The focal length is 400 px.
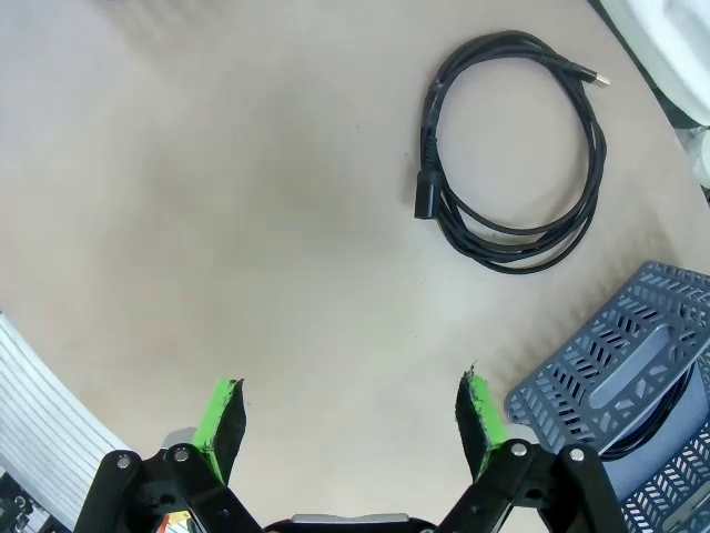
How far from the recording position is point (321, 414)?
0.327m

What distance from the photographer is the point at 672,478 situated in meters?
0.333

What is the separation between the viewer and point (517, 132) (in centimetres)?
26.9

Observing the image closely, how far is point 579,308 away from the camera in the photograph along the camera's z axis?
1.001 ft

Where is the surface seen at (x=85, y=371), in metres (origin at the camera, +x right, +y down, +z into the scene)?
(-0.259, 0.093, 0.318)

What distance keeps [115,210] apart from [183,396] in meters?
0.171

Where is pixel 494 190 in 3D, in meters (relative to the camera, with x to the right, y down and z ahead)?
(0.104, -0.063, 0.281)

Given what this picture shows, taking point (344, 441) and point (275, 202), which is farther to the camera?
point (344, 441)

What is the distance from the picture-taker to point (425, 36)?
251mm

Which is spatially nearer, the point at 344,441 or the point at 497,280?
the point at 497,280

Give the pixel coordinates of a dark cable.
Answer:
(666,409)

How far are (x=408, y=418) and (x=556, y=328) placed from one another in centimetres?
14.9

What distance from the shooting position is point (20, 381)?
16.35 inches

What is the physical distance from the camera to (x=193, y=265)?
0.293 m

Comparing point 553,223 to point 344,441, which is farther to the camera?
point 344,441

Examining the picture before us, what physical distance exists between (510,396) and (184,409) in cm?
29.0

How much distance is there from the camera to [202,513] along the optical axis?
74 millimetres

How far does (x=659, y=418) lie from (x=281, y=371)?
0.397 metres
